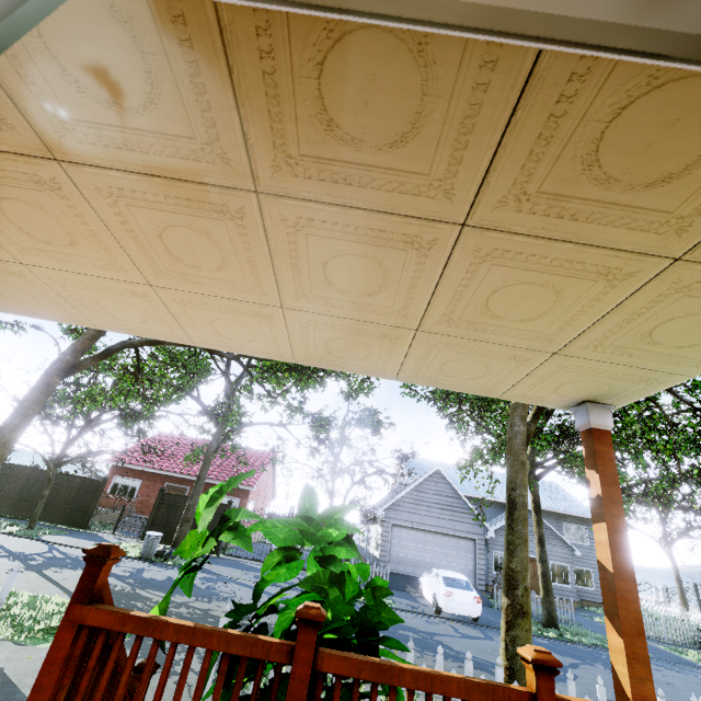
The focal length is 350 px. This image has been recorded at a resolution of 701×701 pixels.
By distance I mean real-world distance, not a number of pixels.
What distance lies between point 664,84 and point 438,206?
2.56 feet

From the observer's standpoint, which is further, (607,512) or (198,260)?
(607,512)

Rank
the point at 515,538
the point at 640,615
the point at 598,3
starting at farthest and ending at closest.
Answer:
the point at 515,538 > the point at 640,615 > the point at 598,3

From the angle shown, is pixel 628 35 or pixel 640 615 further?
pixel 640 615

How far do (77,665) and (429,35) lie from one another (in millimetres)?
2831

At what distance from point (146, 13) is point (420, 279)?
5.13ft

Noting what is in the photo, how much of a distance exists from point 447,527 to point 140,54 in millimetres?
23513

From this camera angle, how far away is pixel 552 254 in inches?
68.0

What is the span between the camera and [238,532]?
293 cm

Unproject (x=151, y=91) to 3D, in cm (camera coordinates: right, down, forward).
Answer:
(-76, -99, 135)

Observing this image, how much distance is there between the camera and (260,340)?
3.13 m

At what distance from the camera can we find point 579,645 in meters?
13.5

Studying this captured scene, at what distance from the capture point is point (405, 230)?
5.73ft

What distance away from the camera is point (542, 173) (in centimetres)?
138

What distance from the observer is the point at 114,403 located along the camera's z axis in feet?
43.2

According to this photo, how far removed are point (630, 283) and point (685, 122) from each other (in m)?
0.85

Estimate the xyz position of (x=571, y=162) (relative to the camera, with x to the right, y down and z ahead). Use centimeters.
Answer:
(83, -71, 132)

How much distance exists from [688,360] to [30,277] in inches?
192

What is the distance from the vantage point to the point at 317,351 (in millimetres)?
3133

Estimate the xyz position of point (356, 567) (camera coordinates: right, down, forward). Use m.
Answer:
(0.05, 1.77, 2.86)

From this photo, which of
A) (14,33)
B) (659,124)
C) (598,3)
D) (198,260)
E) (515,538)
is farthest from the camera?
(515,538)

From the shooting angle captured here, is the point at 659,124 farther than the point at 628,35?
Yes

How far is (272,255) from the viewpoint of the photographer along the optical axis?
82.0 inches
